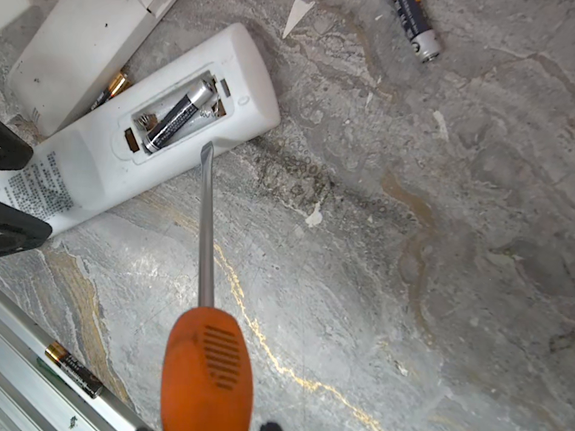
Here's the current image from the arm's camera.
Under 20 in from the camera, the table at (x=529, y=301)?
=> yep
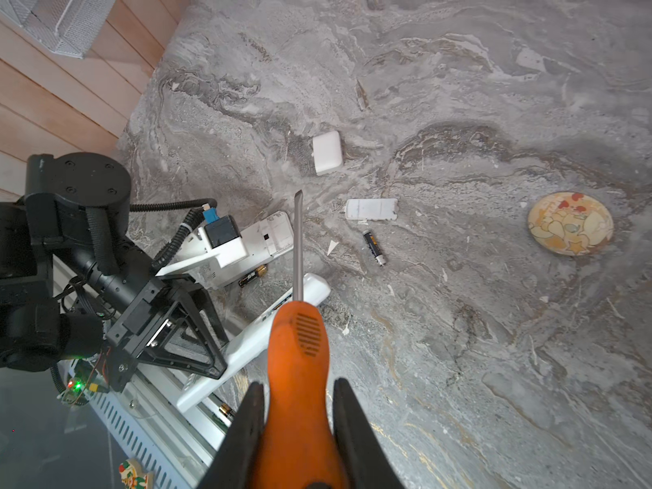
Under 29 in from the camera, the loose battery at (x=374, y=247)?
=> yep
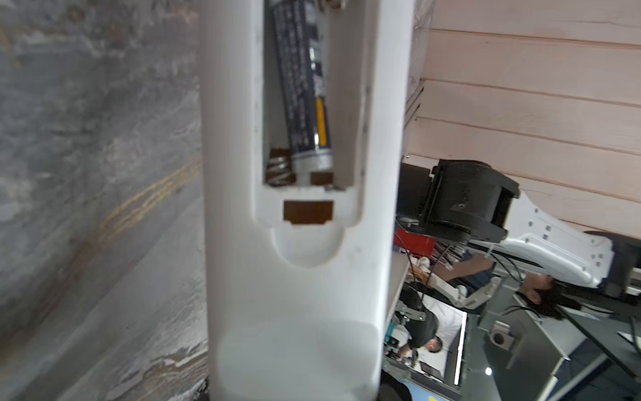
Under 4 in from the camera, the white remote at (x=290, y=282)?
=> yep
